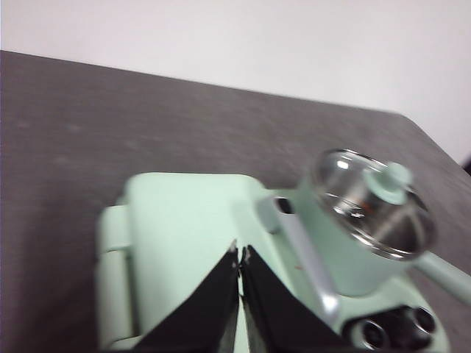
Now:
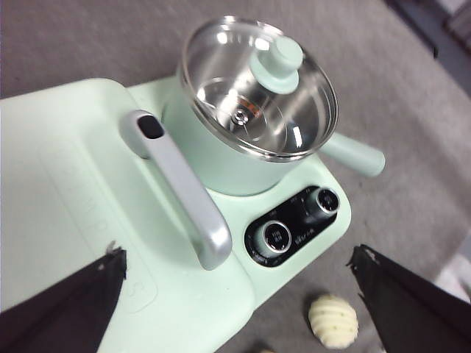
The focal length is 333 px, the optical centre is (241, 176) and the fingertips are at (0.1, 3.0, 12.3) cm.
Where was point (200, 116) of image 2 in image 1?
[322, 206]
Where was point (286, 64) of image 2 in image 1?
[397, 179]
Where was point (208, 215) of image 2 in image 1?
[323, 282]
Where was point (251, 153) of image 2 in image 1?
[362, 242]
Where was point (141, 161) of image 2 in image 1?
[269, 236]
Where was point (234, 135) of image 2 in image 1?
[350, 224]
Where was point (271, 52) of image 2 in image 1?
[385, 173]
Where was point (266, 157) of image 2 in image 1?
[374, 248]
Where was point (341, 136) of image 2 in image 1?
[436, 257]
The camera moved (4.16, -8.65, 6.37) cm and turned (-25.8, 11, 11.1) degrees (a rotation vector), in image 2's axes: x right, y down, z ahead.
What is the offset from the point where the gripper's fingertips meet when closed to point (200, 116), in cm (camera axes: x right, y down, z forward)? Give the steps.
In image 1: (322, 206)
Lens distortion: small
Corrected for the turn = (322, 206) rotated by (25.8, -11, -11.1) degrees = (248, 41)
Parallax in y = 41 - 116 = -75 px
Pixels from centre = 41 - 176 = -135 px
Depth = (focal length · move down - pixels from centre · move ahead) / parallax = (333 · (-8.65) - (-135) · 6.37) / (-75) = (-2880.45 - (-859.95)) / (-75) = -2020.5 / (-75) = 26.9 cm
Right of the camera = (x - centre x) · depth / focal length = (200 - 241) · 26.9 / 333 = -3.3 cm
Down from the camera = (y - centre y) · depth / focal length = (116 - 176) · 26.9 / 333 = -4.8 cm
Offset = (right, down, depth) - fingertips = (-3.3, -4.8, 26.9) - (0.1, 3.0, 12.3) = (-3.4, -7.8, 14.6) cm
Between the fingers? no
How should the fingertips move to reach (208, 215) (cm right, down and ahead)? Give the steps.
In image 1: (323, 282)
Lens distortion: small
Corrected for the turn = (323, 282) rotated by (25.8, -11, -11.1) degrees = (259, 117)
Parallax in y = 117 - 215 = -98 px
Pixels from centre = 117 - 176 = -59 px
Depth = (focal length · move down - pixels from centre · move ahead) / parallax = (333 · (-8.65) - (-59) · 6.37) / (-98) = (-2880.45 - (-375.83)) / (-98) = -2504.62 / (-98) = 25.6 cm
Right of the camera = (x - centre x) · depth / focal length = (208 - 241) · 25.6 / 333 = -2.5 cm
Down from the camera = (y - centre y) · depth / focal length = (215 - 176) · 25.6 / 333 = 3.0 cm
Offset = (right, down, depth) - fingertips = (-2.5, 3.0, 25.6) - (0.1, 3.0, 12.3) = (-2.6, 0.0, 13.3) cm
Between the fingers? no
